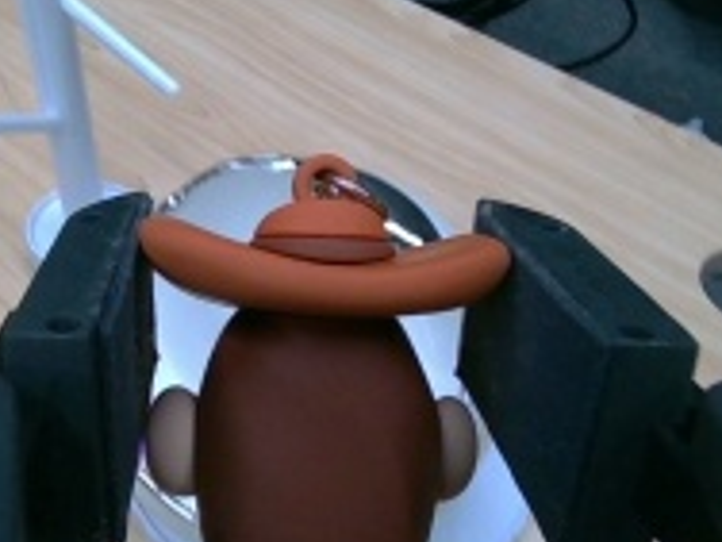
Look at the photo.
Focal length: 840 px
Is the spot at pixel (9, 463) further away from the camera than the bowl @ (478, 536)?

no

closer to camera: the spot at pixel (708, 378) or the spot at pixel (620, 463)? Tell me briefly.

Closer: the spot at pixel (620, 463)

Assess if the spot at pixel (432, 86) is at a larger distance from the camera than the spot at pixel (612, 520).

yes

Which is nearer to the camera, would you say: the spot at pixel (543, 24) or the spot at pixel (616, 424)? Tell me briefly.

The nearer one is the spot at pixel (616, 424).

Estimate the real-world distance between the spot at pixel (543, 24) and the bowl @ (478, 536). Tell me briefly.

Straight line: 152.8 centimeters.

